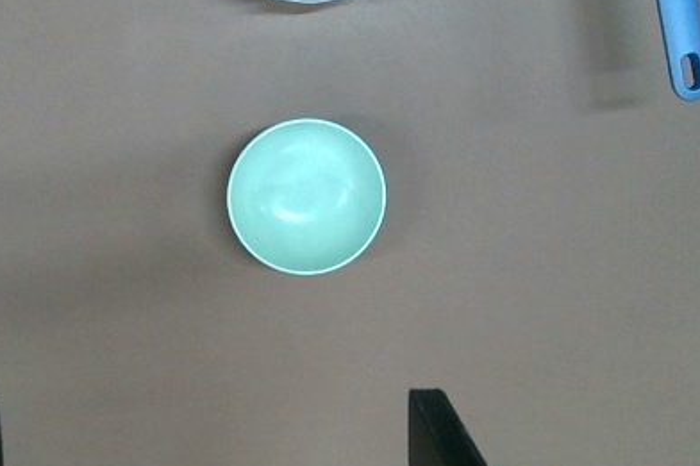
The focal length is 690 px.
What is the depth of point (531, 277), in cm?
63.9
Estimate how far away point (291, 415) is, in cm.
65.5
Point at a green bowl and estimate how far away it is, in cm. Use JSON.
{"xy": [308, 181], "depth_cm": 62.2}
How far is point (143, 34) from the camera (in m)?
0.610
